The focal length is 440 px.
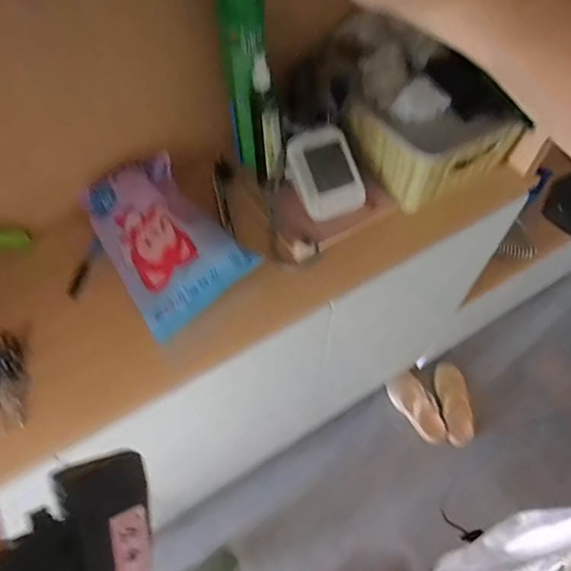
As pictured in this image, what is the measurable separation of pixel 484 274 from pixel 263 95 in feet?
2.675

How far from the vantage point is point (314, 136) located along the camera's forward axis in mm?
641

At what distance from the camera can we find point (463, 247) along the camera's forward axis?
1.128 m

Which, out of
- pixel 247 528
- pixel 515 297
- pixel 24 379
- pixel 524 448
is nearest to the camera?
pixel 24 379

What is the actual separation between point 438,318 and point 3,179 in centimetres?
110.8

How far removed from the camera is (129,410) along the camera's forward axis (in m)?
0.636

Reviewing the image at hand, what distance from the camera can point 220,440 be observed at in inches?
57.81

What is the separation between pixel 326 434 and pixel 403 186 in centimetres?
107.7

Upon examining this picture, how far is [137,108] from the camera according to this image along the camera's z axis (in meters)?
0.670

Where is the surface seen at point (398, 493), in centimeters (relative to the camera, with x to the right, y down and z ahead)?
(36.4, 67.1, 142.8)

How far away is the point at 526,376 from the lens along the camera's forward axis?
1.289 meters

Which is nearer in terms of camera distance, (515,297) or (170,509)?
(515,297)

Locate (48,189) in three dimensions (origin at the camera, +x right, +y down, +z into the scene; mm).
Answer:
(-363, -146, 679)

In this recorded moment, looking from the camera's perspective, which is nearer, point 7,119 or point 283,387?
point 7,119

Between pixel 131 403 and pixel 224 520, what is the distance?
3.183 ft

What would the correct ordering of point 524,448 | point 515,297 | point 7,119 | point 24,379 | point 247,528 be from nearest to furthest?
point 24,379 < point 7,119 < point 515,297 < point 524,448 < point 247,528

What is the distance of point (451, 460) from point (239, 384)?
0.711 m

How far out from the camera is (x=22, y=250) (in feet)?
2.075

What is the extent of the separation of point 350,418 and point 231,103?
1.146m

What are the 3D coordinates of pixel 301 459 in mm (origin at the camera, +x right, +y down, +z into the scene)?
(56, 591, 1505)

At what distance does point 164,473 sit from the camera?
139.0 cm

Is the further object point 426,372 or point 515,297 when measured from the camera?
point 426,372

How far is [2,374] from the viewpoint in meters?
0.531
